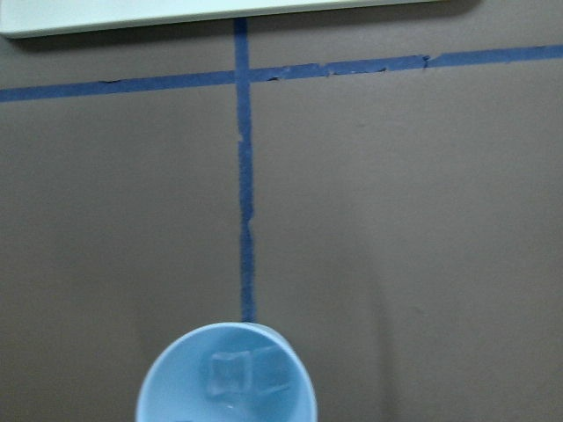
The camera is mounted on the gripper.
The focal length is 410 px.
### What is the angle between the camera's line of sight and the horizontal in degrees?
82

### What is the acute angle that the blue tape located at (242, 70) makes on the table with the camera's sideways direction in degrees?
88

